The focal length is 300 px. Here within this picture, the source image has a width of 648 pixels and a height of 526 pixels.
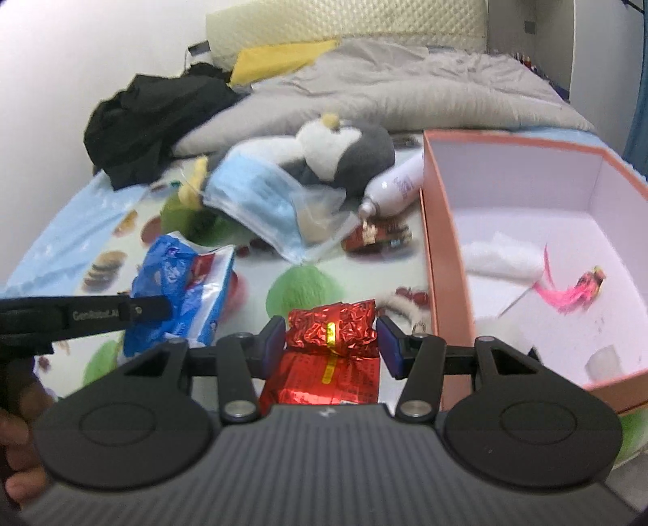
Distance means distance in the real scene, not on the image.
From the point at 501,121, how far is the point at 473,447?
76.9 cm

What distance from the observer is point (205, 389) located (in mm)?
246

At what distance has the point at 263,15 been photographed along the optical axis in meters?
1.449

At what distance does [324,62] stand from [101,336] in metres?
1.152

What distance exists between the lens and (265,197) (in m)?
0.378

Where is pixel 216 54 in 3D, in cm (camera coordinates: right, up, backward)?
(-76.9, 132.6, -161.7)

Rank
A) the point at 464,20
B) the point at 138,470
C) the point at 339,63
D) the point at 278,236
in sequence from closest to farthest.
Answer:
the point at 138,470 → the point at 278,236 → the point at 339,63 → the point at 464,20

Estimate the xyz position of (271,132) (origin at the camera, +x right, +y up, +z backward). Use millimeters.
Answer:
(-129, 262, -626)

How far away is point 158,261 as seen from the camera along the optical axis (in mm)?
222

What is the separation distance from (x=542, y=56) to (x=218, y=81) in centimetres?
200.9

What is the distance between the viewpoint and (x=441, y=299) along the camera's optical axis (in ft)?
0.779

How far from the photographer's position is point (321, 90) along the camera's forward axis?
792 millimetres

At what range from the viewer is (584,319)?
0.241 metres

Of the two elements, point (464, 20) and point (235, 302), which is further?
point (464, 20)

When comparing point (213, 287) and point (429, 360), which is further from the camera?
point (213, 287)

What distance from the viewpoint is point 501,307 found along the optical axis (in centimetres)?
28.0

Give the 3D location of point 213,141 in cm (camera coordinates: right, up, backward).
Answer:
(-28.5, 26.4, -66.5)

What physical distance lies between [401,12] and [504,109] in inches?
53.34

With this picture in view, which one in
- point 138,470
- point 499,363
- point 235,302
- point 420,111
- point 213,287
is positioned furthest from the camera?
point 420,111

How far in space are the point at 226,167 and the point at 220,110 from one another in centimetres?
54.6

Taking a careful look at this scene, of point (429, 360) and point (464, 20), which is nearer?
point (429, 360)

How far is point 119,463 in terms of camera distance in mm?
32

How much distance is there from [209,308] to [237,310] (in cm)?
11.5
